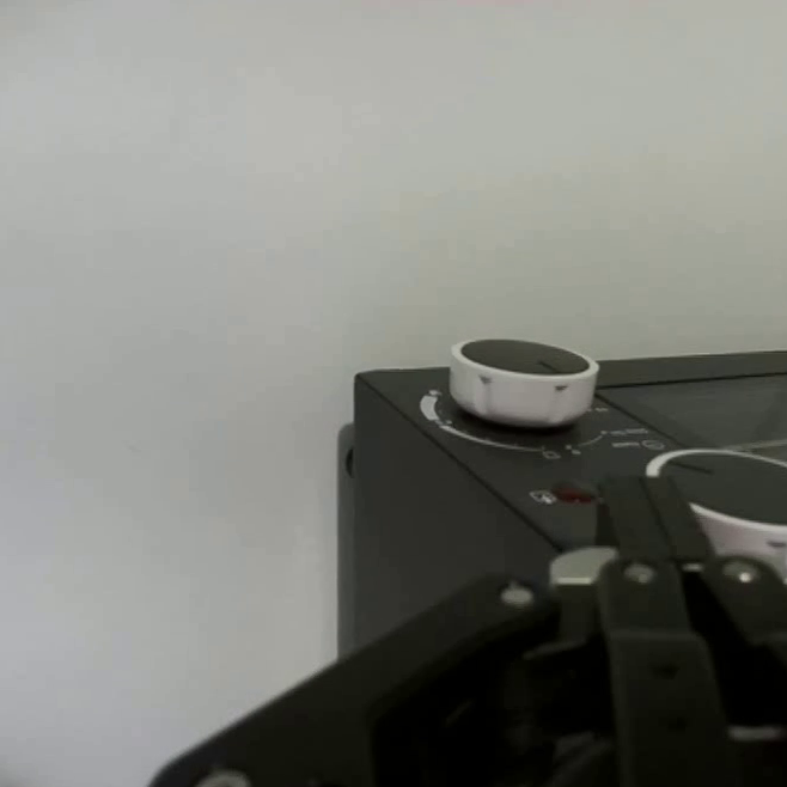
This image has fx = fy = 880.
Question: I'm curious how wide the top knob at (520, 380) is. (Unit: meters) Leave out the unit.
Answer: 0.038

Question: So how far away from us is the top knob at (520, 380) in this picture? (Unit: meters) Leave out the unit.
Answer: 0.227

